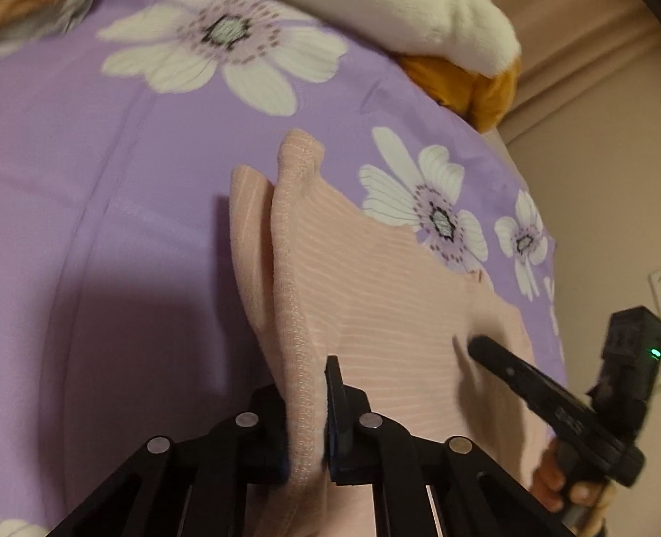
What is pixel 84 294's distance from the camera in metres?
0.09

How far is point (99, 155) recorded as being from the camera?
0.355ft

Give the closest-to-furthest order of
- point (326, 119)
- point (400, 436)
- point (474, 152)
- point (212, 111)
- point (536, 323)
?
point (400, 436), point (212, 111), point (326, 119), point (474, 152), point (536, 323)

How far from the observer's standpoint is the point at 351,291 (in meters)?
0.15

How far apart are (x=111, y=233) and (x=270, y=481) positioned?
0.382 ft

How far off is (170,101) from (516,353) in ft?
1.31

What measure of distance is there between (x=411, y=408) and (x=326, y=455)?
0.09 meters

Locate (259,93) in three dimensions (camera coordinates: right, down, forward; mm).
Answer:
(-56, -147, 206)

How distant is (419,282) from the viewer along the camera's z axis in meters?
0.20

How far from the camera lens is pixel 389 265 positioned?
0.18 metres

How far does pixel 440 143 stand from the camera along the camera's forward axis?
33.6cm

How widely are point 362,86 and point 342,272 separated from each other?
238 mm

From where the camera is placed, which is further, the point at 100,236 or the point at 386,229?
the point at 386,229

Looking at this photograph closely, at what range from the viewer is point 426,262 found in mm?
220

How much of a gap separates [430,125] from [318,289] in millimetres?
295

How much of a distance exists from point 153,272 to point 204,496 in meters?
0.09

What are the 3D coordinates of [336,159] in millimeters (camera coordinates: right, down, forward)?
(6, -89, 227)

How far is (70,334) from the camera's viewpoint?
76 millimetres

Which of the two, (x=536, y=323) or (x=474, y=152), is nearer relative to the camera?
(x=474, y=152)

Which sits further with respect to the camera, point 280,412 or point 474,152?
point 474,152

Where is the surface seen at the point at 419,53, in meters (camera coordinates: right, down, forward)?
(0.118, -0.277, 0.289)

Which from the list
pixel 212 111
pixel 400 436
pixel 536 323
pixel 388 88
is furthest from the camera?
pixel 536 323

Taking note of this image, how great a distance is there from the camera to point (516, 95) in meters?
0.94
